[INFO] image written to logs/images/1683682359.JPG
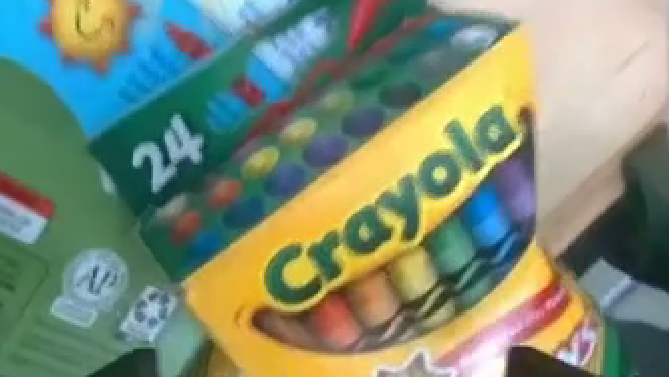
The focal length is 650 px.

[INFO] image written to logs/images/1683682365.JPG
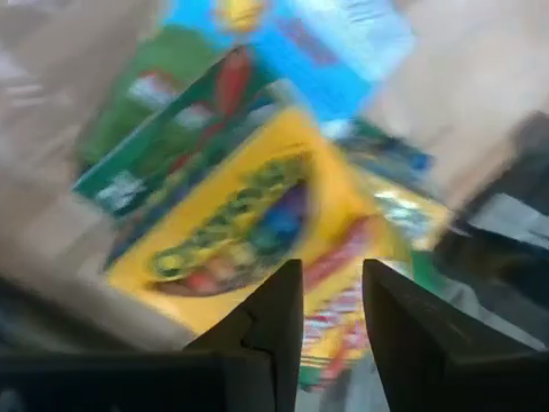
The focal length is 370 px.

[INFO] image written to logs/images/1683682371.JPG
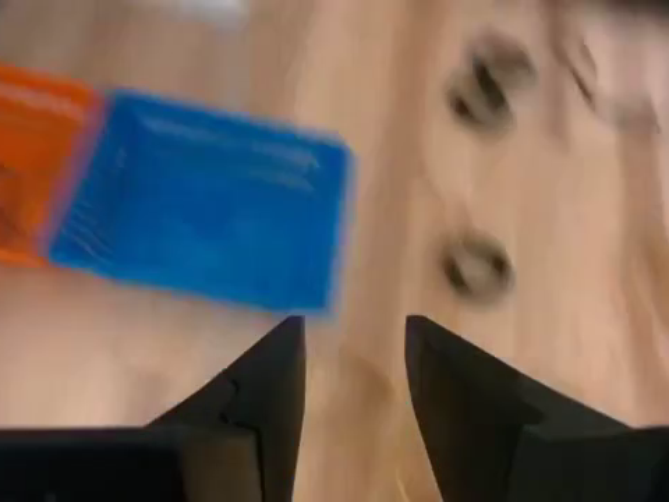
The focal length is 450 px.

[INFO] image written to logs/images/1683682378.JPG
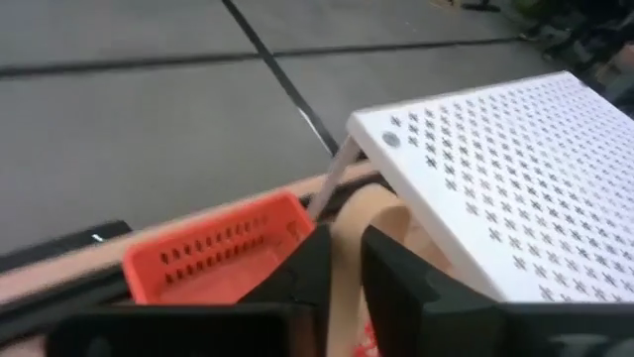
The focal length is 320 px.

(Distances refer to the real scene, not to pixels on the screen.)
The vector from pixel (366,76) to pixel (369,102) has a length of eleven inches.
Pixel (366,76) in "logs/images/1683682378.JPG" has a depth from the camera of eighty-seven inches.
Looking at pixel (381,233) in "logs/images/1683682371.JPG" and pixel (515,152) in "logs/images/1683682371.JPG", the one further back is pixel (515,152) in "logs/images/1683682371.JPG".
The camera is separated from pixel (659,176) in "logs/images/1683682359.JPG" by eleven inches.
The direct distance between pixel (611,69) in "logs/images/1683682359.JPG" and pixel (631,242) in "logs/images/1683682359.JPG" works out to three inches.
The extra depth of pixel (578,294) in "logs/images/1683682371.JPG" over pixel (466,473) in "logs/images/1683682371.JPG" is eleven inches.
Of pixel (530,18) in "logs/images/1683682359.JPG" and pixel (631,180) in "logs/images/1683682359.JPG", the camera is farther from pixel (631,180) in "logs/images/1683682359.JPG".
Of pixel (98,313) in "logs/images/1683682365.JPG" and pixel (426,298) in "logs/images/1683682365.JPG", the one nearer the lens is pixel (426,298) in "logs/images/1683682365.JPG".
